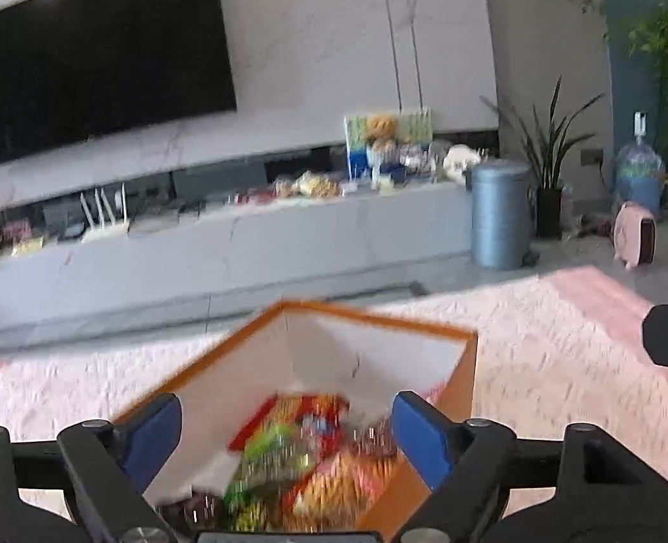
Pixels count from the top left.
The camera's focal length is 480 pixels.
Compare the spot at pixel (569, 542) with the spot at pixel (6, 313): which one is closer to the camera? The spot at pixel (569, 542)
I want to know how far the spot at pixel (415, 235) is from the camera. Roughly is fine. 6 feet
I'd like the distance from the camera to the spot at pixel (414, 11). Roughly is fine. 6 feet
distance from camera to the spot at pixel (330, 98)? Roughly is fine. 6 feet
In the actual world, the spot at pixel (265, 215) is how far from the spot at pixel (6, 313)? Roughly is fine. 4 feet
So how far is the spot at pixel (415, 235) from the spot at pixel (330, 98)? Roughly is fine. 2 feet
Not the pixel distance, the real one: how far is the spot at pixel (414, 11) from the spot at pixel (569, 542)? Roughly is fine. 7 feet
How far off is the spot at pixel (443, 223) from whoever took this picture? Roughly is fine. 6 feet
